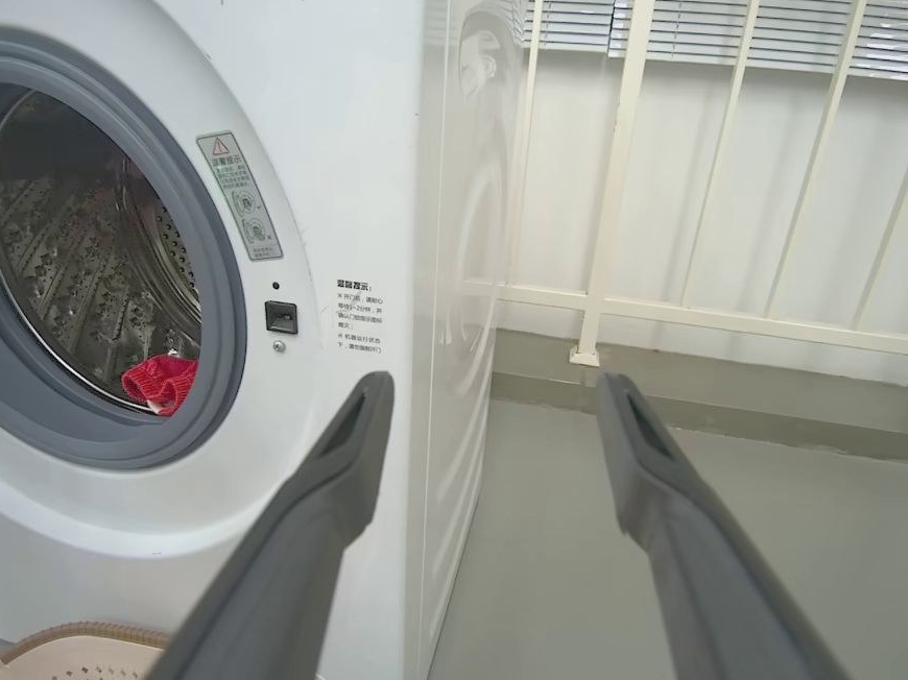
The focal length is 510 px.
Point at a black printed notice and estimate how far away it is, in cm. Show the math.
Pixel: (216, 144)
Edges: (213, 134), (269, 257)
Size in the image = sqrt((269 - 213)**2 + (257 - 134)**2) = 135 px
Actual size ~ 8.2 cm
Distance from the camera = focal length * actual size / size in the image = 510 * 8.2 / 135 = 31.0 cm
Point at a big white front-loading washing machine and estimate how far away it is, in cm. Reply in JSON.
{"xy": [161, 125], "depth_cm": 31.9}
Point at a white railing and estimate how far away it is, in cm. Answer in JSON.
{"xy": [523, 292], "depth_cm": 113.5}
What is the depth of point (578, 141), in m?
1.138
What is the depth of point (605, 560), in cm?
73.9
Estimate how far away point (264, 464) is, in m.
0.394
